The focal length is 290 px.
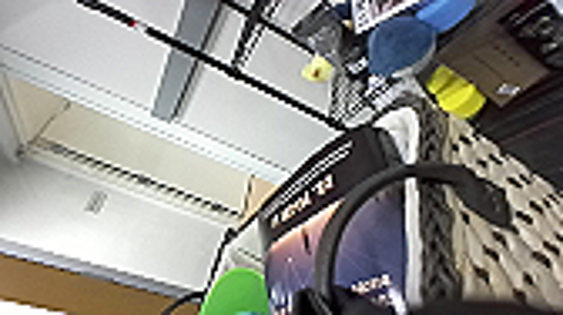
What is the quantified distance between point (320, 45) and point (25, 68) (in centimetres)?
173.1

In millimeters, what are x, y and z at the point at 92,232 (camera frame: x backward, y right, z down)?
(-2683, -1668, 671)

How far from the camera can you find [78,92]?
1761 millimetres

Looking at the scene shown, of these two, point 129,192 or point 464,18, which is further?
point 129,192

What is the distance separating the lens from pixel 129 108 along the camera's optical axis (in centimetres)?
181.5

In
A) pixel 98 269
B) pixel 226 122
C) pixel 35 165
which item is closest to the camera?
pixel 98 269

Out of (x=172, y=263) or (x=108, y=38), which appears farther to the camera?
(x=172, y=263)

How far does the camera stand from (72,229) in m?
2.623

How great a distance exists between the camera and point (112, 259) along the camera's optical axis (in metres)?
2.659

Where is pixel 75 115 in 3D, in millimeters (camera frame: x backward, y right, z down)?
(-2819, -1915, -431)

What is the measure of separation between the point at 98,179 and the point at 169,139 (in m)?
1.324

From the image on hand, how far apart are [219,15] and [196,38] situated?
157mm

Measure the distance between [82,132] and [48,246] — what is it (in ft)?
3.483

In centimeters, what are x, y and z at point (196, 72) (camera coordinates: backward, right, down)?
(-149.4, -39.5, -45.0)

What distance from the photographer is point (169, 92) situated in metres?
1.606

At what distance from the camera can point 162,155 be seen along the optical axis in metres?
3.035

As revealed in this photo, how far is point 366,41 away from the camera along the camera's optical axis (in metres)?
0.865

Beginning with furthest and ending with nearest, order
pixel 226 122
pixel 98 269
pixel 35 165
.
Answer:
pixel 35 165
pixel 226 122
pixel 98 269

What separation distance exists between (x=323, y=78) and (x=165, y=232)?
2.475 m

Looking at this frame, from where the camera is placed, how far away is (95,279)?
130.1 centimetres

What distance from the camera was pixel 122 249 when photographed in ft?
8.965

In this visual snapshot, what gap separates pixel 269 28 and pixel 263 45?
175 mm

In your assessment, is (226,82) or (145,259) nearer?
(226,82)
